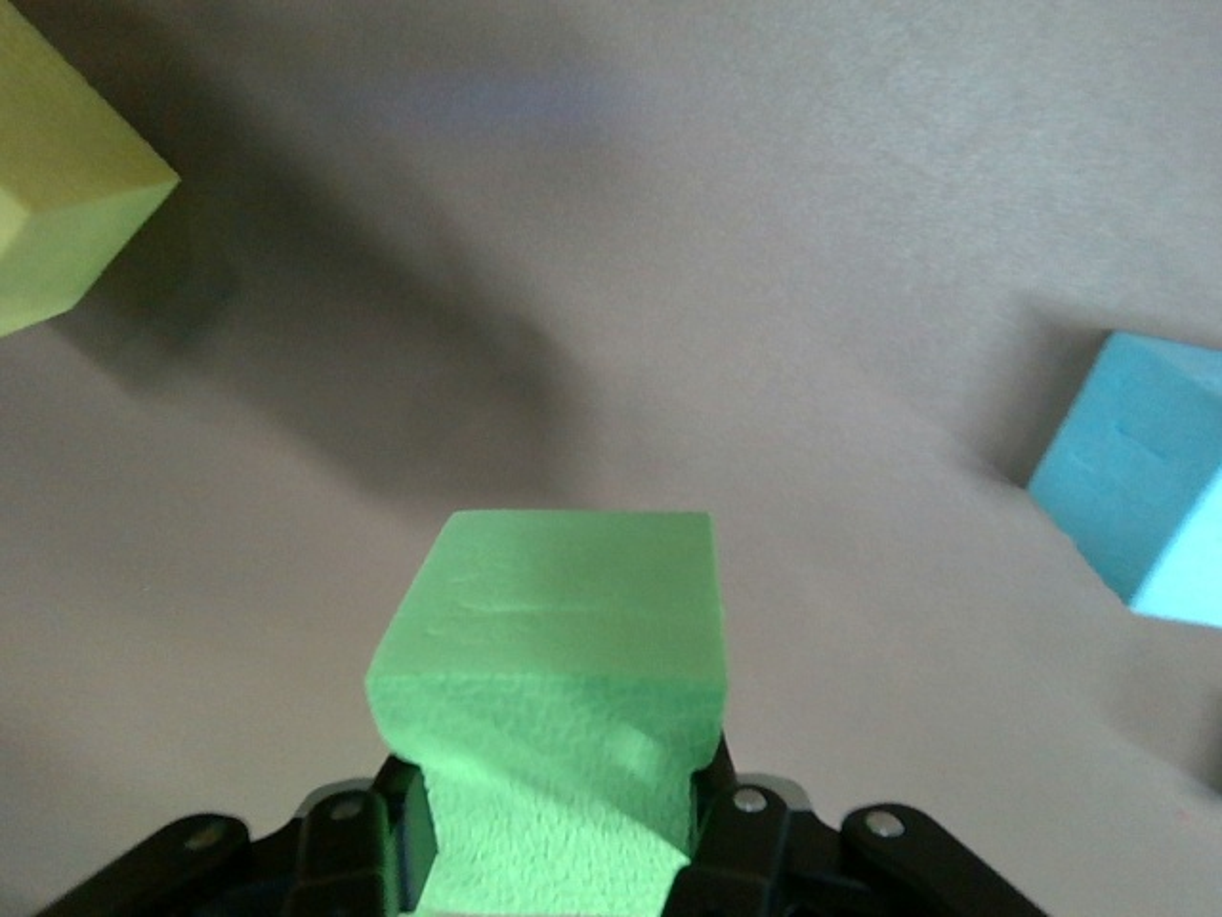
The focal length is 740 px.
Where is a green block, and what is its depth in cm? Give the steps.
Pixel: (548, 667)
Opposite edges: (370, 710), (720, 716)
Span in pixels = √((720 - 370)² + (716 - 710)²) = 350 px
Actual span ≈ 5.8 cm
Depth = focal length · actual span / span in pixels = 740 · 5.8 / 350 = 12.3 cm
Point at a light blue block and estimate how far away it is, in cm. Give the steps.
Pixel: (1127, 478)
Opposite edges: (1125, 333), (1125, 600)
Span in pixels = 600 - 333 = 267 px
Actual span ≈ 7.8 cm
Depth = focal length · actual span / span in pixels = 740 · 7.8 / 267 = 21.6 cm
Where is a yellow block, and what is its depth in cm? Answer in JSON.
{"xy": [83, 180], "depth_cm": 18.2}
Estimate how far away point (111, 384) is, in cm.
24.6
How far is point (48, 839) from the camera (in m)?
0.360
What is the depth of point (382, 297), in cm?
22.7
